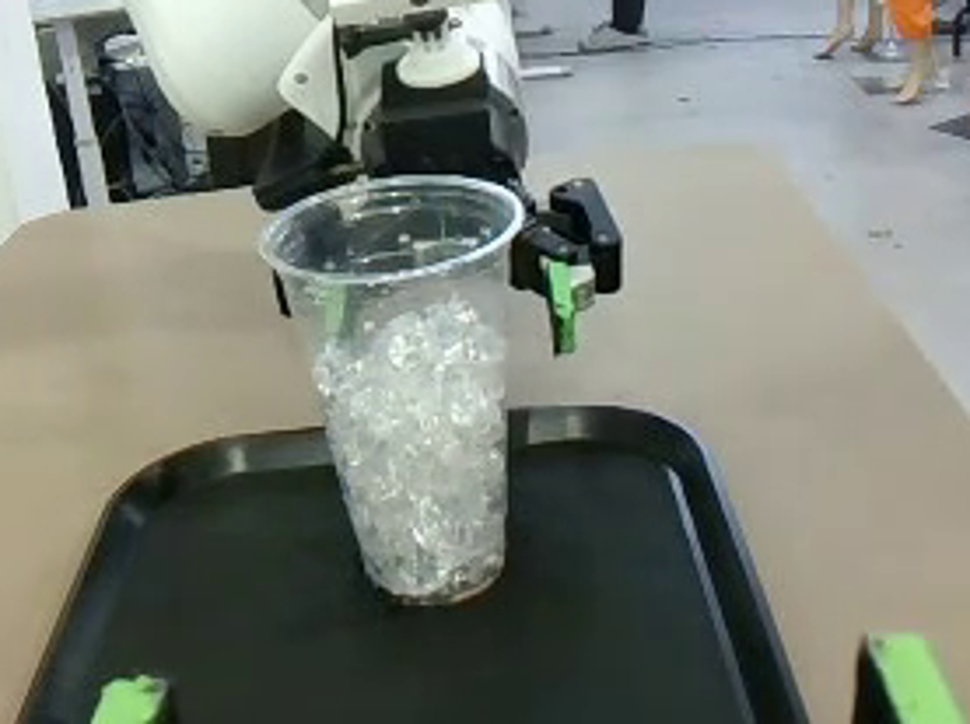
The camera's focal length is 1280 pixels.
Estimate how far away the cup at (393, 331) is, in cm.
46.3
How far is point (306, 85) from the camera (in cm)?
61.4
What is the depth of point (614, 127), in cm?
431.3
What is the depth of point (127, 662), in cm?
44.9
